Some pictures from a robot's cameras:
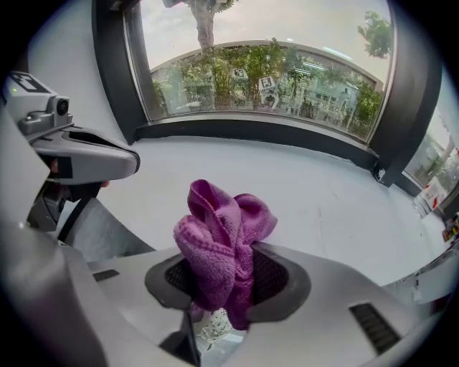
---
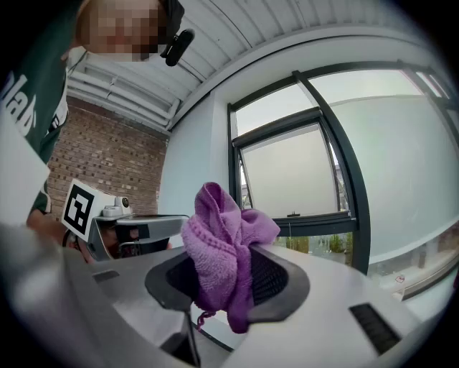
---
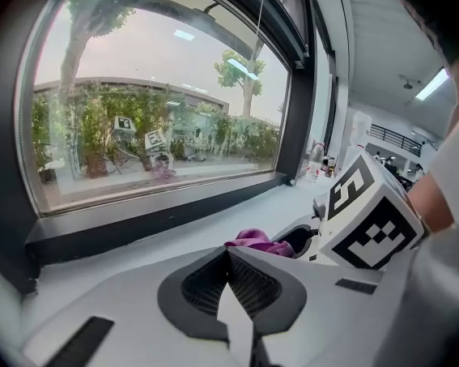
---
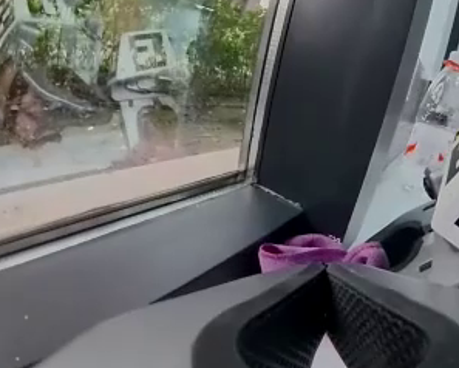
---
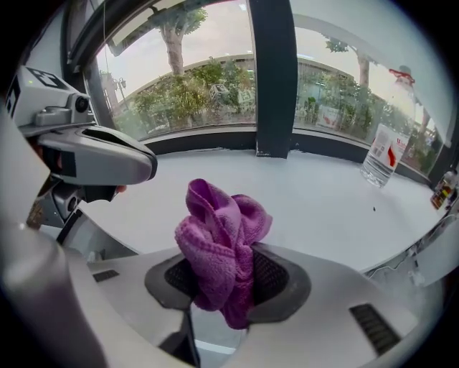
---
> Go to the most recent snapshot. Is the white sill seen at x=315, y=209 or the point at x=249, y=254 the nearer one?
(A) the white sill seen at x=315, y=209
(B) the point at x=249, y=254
(B) the point at x=249, y=254
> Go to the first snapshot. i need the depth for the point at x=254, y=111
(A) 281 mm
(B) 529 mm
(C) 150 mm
(A) 281 mm
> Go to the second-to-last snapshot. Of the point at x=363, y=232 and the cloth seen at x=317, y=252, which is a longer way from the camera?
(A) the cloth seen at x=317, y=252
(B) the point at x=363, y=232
(B) the point at x=363, y=232
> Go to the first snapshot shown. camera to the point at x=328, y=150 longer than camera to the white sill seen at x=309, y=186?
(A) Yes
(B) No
(A) Yes
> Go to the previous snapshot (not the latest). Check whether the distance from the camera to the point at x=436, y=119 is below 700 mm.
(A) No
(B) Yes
(B) Yes
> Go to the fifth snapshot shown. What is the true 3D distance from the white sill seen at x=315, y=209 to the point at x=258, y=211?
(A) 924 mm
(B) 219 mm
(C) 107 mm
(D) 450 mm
(C) 107 mm
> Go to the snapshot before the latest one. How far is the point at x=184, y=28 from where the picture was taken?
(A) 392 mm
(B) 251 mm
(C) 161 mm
(C) 161 mm
